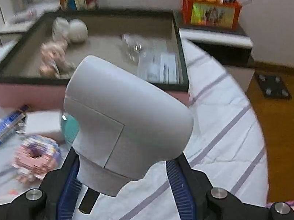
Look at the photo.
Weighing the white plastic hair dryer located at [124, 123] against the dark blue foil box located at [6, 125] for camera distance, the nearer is the white plastic hair dryer.
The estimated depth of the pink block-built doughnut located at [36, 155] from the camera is 9.5 in.
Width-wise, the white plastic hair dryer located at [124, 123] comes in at 1.9 in.
